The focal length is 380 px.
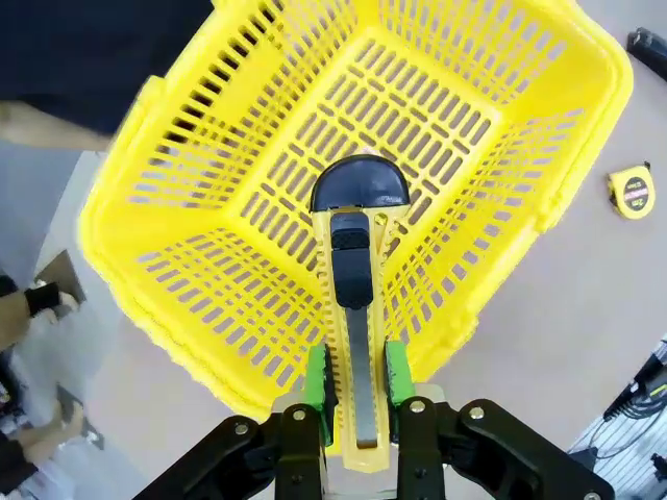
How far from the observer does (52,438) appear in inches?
55.45

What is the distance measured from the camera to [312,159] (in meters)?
0.396

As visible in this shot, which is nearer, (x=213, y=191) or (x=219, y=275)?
(x=219, y=275)

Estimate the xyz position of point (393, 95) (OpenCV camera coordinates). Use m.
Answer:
(0.066, -0.169, 0.376)

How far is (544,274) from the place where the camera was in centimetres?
37.5

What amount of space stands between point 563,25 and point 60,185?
2031mm

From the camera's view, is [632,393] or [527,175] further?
[632,393]

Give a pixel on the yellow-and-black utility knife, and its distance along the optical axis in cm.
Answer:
(354,302), 13.0 cm

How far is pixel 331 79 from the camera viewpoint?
38.1 centimetres

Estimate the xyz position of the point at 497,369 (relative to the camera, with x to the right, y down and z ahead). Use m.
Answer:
(0.193, 0.135, 0.397)

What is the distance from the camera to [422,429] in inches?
3.67

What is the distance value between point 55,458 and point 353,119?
2.891 m

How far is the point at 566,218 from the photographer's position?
36.3 cm

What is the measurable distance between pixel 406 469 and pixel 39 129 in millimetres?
595

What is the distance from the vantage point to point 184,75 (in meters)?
0.228

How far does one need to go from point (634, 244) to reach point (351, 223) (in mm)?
421

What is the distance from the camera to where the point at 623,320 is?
36.3 cm

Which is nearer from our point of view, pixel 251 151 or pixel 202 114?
pixel 202 114
